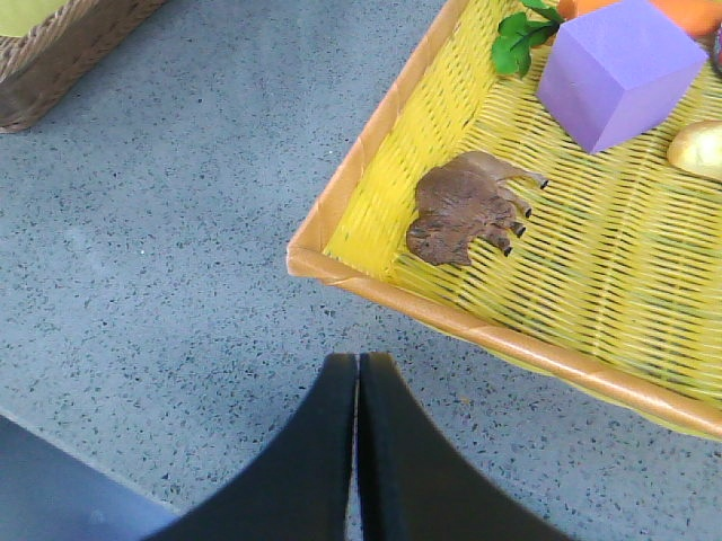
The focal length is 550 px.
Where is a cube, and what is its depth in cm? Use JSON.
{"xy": [623, 64], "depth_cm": 30.8}
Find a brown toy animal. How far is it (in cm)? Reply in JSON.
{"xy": [465, 200], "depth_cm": 29.1}
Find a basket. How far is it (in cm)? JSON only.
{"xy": [602, 301], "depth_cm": 28.8}
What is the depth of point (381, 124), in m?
0.27
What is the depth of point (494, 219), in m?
0.29
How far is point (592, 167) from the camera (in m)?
0.34
